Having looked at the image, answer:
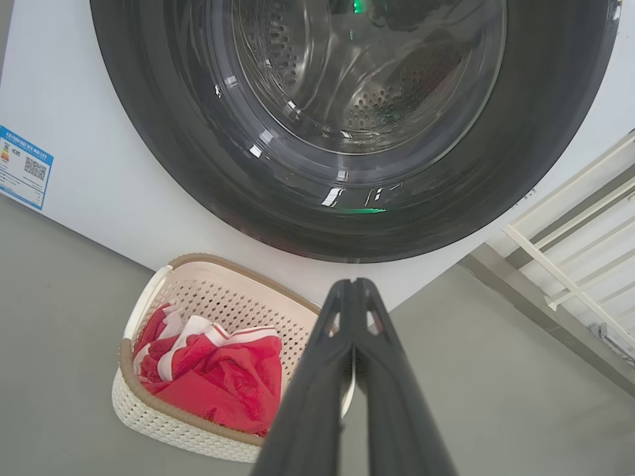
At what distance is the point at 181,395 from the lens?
0.417 meters

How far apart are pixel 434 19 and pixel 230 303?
18.66 inches

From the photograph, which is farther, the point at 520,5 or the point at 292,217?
the point at 292,217

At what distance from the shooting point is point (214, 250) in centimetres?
56.1

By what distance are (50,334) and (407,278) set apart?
476mm

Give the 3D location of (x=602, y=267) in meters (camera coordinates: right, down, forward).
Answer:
(1.365, 0.139, 1.524)

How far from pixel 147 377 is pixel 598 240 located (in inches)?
70.85

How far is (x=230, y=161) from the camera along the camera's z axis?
1.510 ft

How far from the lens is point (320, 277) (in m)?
0.545

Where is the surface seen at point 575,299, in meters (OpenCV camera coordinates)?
(1.318, 0.312, 1.632)

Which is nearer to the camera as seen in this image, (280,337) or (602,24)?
(602,24)

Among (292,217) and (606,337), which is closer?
(292,217)

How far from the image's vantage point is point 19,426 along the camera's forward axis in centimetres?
38.0

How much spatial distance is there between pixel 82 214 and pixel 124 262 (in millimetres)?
90

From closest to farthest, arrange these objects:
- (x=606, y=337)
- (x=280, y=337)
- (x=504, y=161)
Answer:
(x=504, y=161) < (x=280, y=337) < (x=606, y=337)

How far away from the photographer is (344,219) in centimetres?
47.6

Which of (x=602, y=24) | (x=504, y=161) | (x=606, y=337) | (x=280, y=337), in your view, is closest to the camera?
(x=602, y=24)

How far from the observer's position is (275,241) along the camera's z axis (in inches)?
19.27

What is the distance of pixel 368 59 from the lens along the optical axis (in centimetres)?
41.8

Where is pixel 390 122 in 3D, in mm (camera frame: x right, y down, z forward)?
(93, -146, 445)

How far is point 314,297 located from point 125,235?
29.9cm

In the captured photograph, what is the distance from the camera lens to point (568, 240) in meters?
1.502

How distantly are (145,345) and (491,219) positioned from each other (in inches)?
19.07
